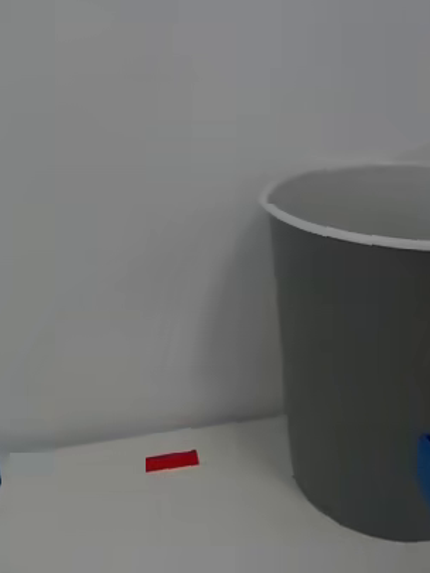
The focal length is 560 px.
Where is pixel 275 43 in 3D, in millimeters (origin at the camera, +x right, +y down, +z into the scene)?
(43, -176, 404)

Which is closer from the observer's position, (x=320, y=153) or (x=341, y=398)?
(x=341, y=398)

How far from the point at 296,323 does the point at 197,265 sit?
0.403 feet

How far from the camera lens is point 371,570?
1.213ft

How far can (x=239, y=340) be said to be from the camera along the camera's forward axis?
0.493 metres

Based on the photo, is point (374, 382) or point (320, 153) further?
point (320, 153)

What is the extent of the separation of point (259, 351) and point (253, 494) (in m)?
0.124

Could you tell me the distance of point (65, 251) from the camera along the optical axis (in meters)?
0.434

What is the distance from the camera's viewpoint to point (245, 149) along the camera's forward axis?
0.429 metres

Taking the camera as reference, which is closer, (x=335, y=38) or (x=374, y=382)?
(x=374, y=382)

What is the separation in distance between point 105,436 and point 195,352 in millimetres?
117

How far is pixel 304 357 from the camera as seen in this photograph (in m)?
0.370

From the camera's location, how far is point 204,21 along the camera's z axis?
0.390 meters

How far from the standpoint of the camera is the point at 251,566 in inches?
14.85

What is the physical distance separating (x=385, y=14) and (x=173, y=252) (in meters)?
0.238

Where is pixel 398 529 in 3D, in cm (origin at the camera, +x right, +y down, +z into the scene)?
(12.7, 16.9, 38.2)

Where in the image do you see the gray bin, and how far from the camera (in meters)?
(405, 355), 0.317 meters

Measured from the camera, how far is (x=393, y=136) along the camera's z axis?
447mm
